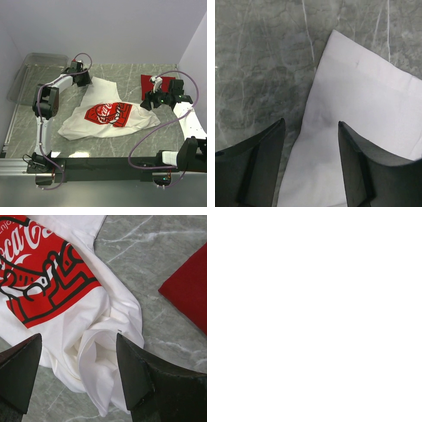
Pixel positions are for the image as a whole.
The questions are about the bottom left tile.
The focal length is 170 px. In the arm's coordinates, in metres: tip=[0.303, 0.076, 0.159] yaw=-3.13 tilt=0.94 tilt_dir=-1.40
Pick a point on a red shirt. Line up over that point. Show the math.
Red shirt: at (197, 288)
Where the gripper would land: (92, 334)
Error right in the picture ≈ 0.140 m
Error up in the picture ≈ 0.063 m
Picture right, in the arm's axes = (cos(yaw), sin(yaw)) = (cos(-3.13), sin(-3.13)) = (-1.000, -0.012)
Picture up, in the arm's axes = (-sin(yaw), cos(yaw)) = (0.012, -1.000)
Move = error right × picture right + error up × picture up = 0.140 × (-1.000, -0.012) + 0.063 × (0.012, -1.000) = (-0.139, -0.065) m
Target = tip + move = (0.303, 0.076) + (-0.139, -0.065) = (0.164, 0.011) m
Distance to move = √((-0.139)² + (-0.065)²) = 0.153 m
Already lined up (within 0.02 m)? 0.153 ≥ 0.02, so no
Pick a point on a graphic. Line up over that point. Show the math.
Graphic: at (24, 271)
Where the gripper would land: (92, 334)
Error right in the picture ≈ -0.140 m
Error up in the picture ≈ 0.113 m
Picture right, in the arm's axes = (cos(yaw), sin(yaw)) = (cos(-3.13), sin(-3.13)) = (-1.000, -0.012)
Picture up, in the arm's axes = (-sin(yaw), cos(yaw)) = (0.012, -1.000)
Move = error right × picture right + error up × picture up = -0.140 × (-1.000, -0.012) + 0.113 × (0.012, -1.000) = (0.141, -0.111) m
Target = tip + move = (0.303, 0.076) + (0.141, -0.111) = (0.444, -0.035) m
Distance to move = √(0.141² + (-0.111)²) = 0.179 m
Already lined up (within 0.02 m)? 0.179 ≥ 0.02, so no
